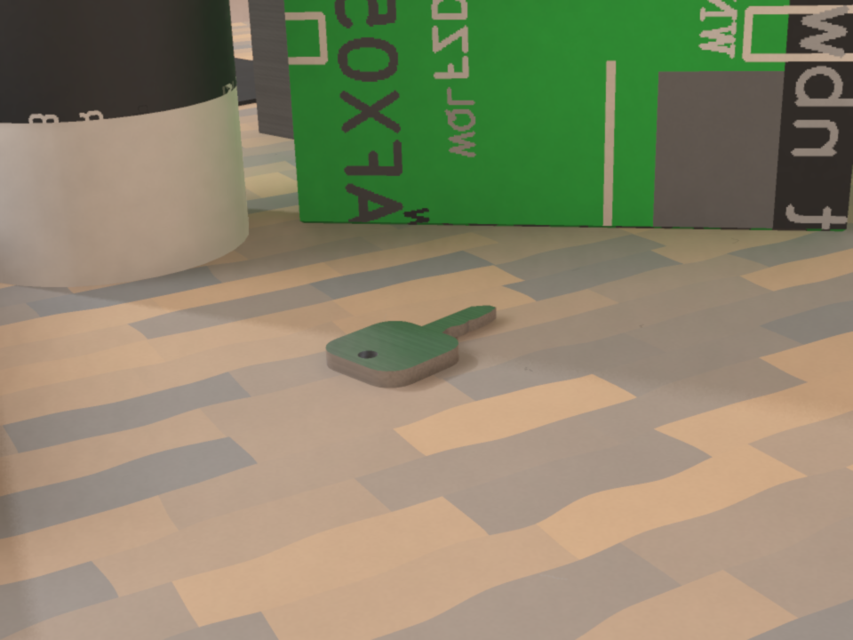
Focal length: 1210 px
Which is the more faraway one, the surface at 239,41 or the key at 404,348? surface at 239,41
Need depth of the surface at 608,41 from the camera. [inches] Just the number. 12.0
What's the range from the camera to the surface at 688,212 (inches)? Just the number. 12.5
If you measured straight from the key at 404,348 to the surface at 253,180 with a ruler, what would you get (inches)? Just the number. 6.3
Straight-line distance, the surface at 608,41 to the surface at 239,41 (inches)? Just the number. 16.2
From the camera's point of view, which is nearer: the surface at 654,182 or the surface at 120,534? surface at 120,534
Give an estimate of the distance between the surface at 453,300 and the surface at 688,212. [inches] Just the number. 3.1
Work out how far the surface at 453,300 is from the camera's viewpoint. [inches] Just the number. 10.8
